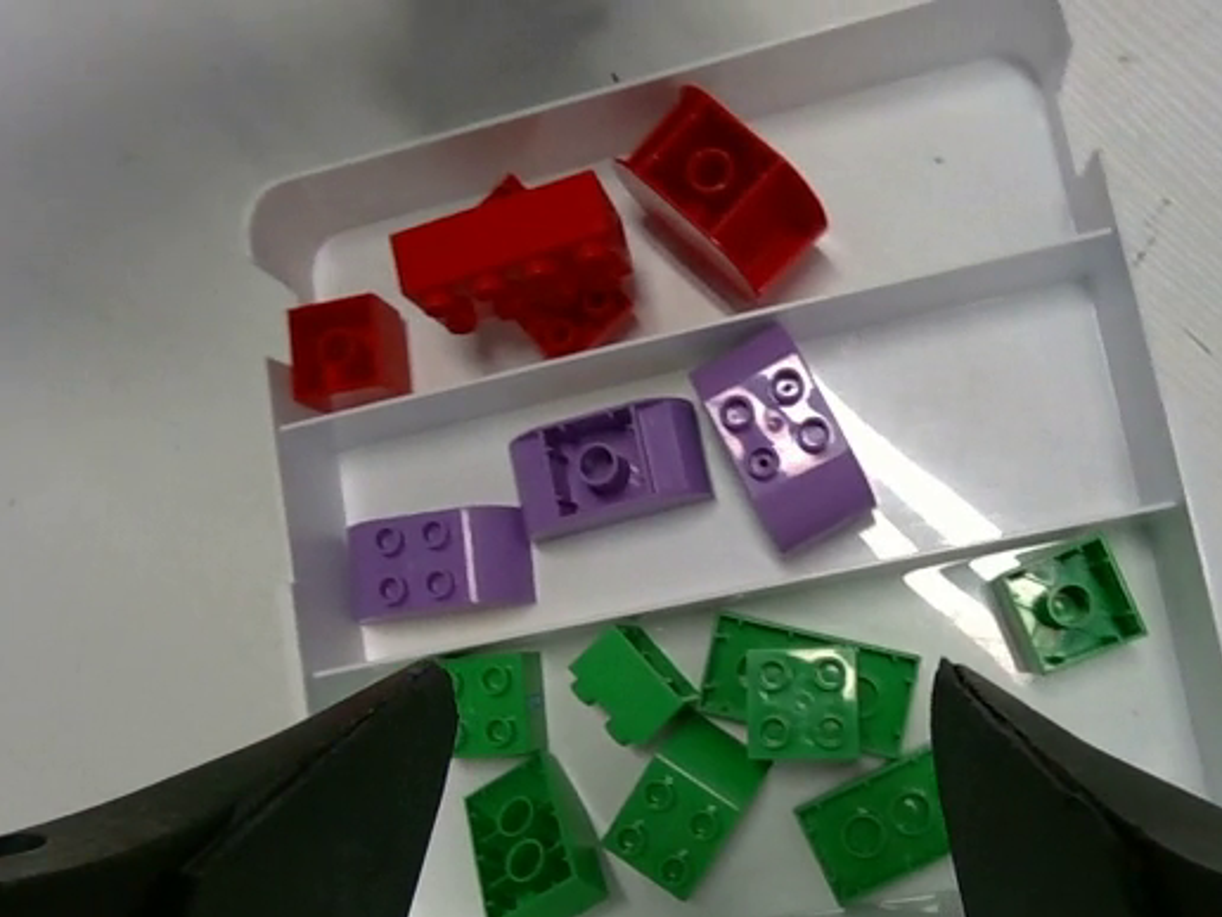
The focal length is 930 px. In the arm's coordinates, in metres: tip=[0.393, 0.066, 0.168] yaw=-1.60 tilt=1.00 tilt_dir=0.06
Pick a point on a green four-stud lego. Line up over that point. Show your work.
Green four-stud lego: pixel (801, 688)
Where the gripper would land: (762, 684)
Gap right in the picture ≈ 0.011 m
Gap up in the picture ≈ -0.001 m
Picture right, in the arm's axes = (cos(yaw), sin(yaw)) = (cos(-1.60), sin(-1.60)) = (-0.029, -1.000)
Picture up, in the arm's axes = (-sin(yaw), cos(yaw)) = (1.000, -0.029)
Move = gap right × picture right + gap up × picture up = 0.011 × (-0.029, -1.000) + (-0.001) × (1.000, -0.029) = (-0.001, -0.011) m
New position = tip + move = (0.393, 0.066) + (-0.001, -0.011) = (0.392, 0.055) m
Distance to move = √((-0.001)² + (-0.011)²) = 0.011 m
Lined up already (within 0.02 m)? 0.011 < 0.02, so yes
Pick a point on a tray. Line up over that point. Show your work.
Tray: pixel (962, 318)
Where the gripper would land: (762, 684)
Gap right in the picture ≈ 0.061 m
Gap up in the picture ≈ 0.117 m
Picture right, in the arm's axes = (cos(yaw), sin(yaw)) = (cos(-1.60), sin(-1.60)) = (-0.029, -1.000)
Picture up, in the arm's axes = (-sin(yaw), cos(yaw)) = (1.000, -0.029)
Move = gap right × picture right + gap up × picture up = 0.061 × (-0.029, -1.000) + 0.117 × (1.000, -0.029) = (0.115, -0.064) m
New position = tip + move = (0.393, 0.066) + (0.115, -0.064) = (0.508, 0.002) m
Distance to move = √(0.115² + (-0.064)²) = 0.132 m
Lined up already (within 0.02 m)? 0.132 ≥ 0.02, so no
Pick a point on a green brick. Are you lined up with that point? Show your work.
Green brick: pixel (875, 830)
Where the gripper would land: (762, 684)
Gap right in the picture ≈ 0.032 m
Gap up in the picture ≈ -0.044 m
Picture right, in the arm's axes = (cos(yaw), sin(yaw)) = (cos(-1.60), sin(-1.60)) = (-0.029, -1.000)
Picture up, in the arm's axes = (-sin(yaw), cos(yaw)) = (1.000, -0.029)
Move = gap right × picture right + gap up × picture up = 0.032 × (-0.029, -1.000) + (-0.044) × (1.000, -0.029) = (-0.045, -0.031) m
New position = tip + move = (0.393, 0.066) + (-0.045, -0.031) = (0.348, 0.035) m
Distance to move = √((-0.045)² + (-0.031)²) = 0.055 m
Lined up (within 0.02 m)? 0.055 ≥ 0.02, so no
